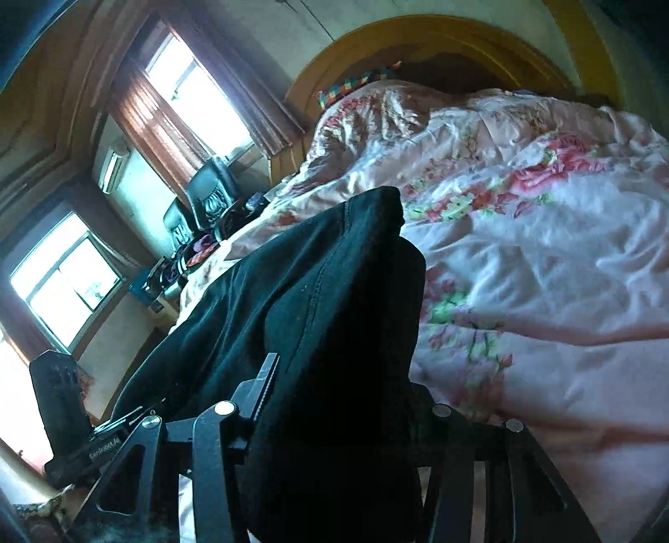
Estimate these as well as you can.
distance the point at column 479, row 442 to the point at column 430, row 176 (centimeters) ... 44
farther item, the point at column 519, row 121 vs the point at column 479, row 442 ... point at column 519, row 121
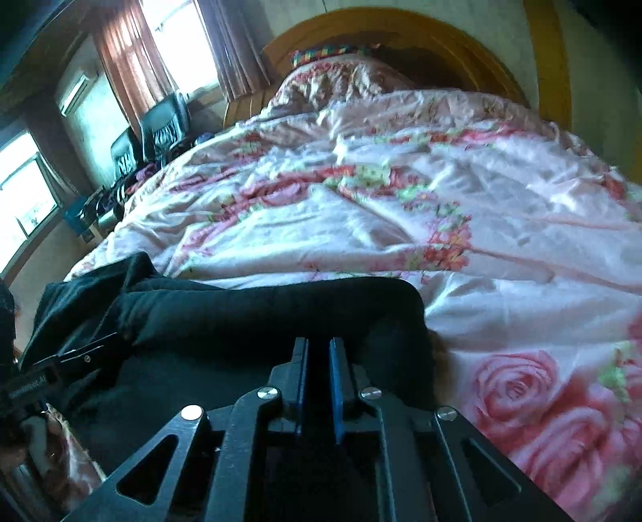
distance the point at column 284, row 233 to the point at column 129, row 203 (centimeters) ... 72
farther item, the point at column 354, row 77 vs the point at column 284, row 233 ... point at column 354, row 77
